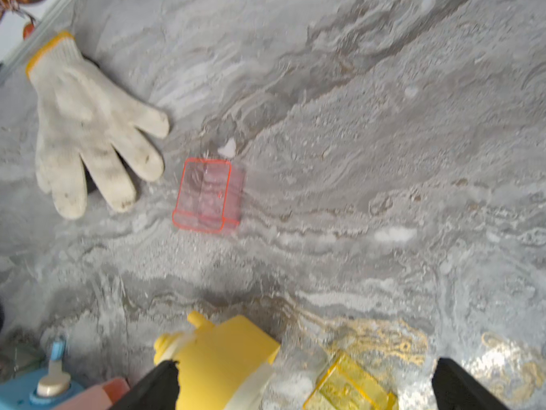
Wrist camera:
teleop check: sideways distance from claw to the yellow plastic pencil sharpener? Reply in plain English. Best guess: 6.0 cm to the left.
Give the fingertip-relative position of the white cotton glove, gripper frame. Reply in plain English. Head 24.1 cm to the left, 3.8 cm up and 24.5 cm forward.
